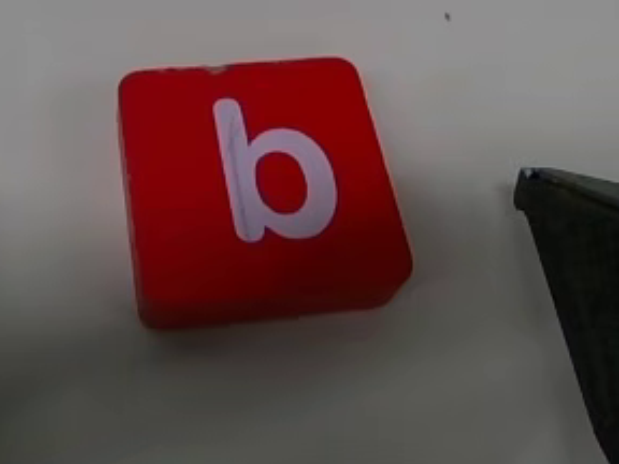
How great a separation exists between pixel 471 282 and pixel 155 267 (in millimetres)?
41

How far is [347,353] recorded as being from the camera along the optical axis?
4.07 inches

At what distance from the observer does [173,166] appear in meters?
0.09

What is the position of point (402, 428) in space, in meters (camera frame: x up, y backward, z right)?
(-0.022, -0.101, 0.010)

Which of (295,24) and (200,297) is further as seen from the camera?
(295,24)

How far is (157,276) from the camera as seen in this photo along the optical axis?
0.291ft

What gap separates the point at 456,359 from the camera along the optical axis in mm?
106

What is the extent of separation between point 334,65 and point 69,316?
44mm

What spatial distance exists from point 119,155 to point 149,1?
2.4 cm

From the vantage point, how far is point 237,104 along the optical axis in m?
0.10

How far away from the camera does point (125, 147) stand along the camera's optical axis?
0.09 m

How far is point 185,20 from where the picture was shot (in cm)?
11.5

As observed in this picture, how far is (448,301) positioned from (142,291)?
3.9 centimetres

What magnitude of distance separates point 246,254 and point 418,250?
0.089ft

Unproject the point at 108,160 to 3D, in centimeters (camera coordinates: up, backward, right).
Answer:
(0.9, -10.5, -2.5)

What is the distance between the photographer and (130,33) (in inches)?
4.40

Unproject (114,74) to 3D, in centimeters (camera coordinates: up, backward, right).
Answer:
(2.1, -10.9, -2.6)

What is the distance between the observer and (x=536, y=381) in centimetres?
10.7

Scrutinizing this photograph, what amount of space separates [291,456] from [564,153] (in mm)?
55
